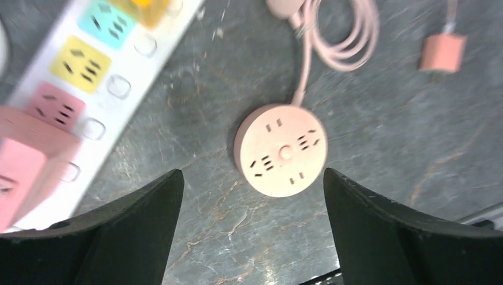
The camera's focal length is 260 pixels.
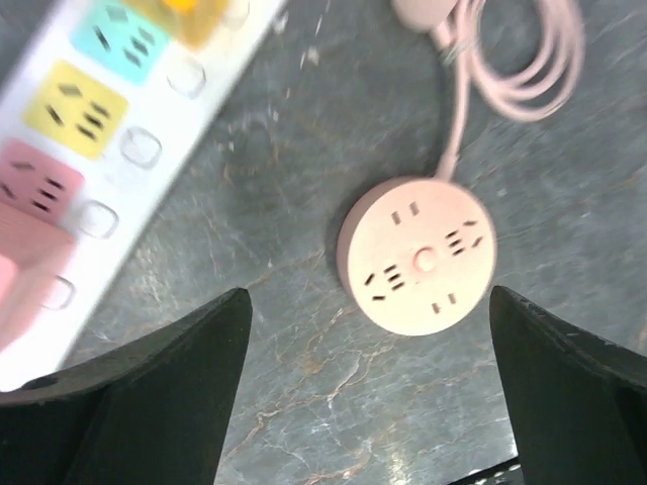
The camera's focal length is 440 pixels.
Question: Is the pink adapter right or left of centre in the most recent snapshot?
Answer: left

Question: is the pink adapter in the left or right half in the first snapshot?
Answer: left

